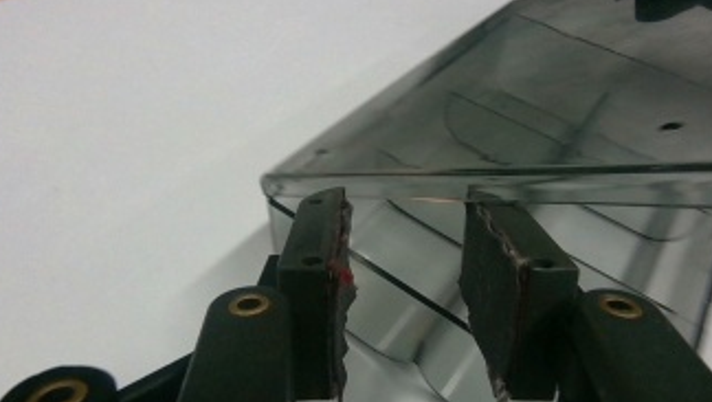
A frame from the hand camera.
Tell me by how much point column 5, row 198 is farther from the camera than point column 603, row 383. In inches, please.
5.6
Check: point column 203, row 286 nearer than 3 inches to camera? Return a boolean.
False
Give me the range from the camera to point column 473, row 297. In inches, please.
3.8
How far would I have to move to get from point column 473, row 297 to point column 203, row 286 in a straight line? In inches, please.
4.5
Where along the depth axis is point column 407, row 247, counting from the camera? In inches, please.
7.7
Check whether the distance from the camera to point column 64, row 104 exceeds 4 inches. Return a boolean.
True
